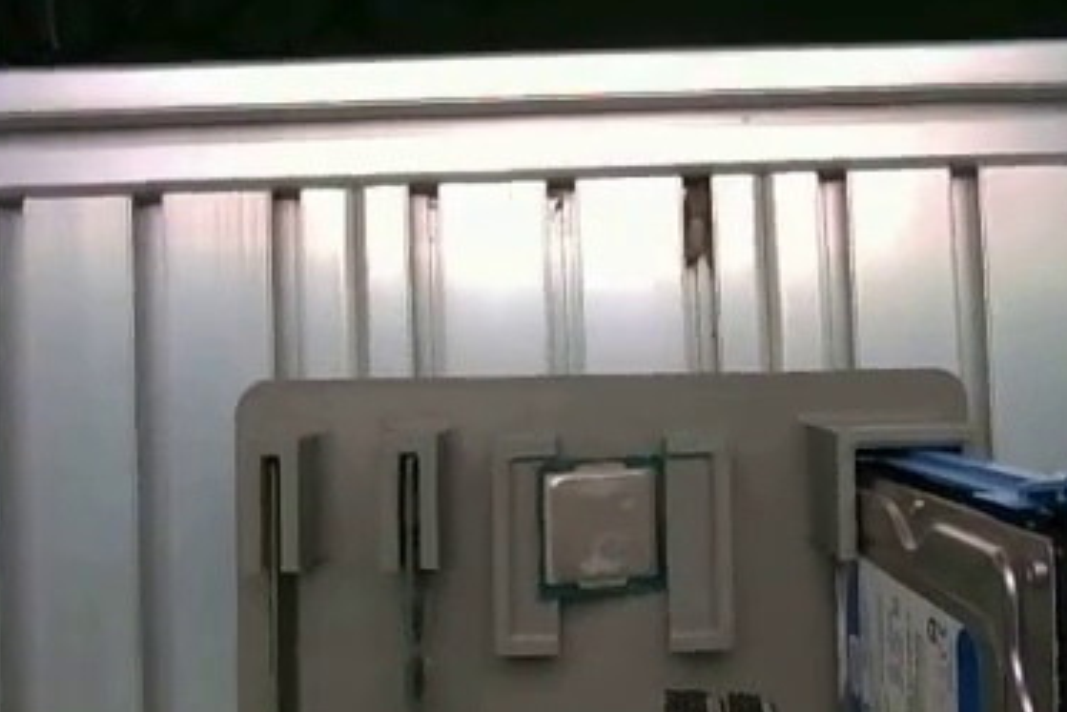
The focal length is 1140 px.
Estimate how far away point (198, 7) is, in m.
1.136
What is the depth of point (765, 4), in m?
1.145
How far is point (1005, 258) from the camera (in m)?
0.337
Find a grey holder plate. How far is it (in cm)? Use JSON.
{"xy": [367, 421], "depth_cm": 31.7}
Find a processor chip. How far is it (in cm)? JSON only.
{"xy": [599, 527], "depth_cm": 30.9}
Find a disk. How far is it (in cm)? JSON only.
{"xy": [1008, 650], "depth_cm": 18.9}
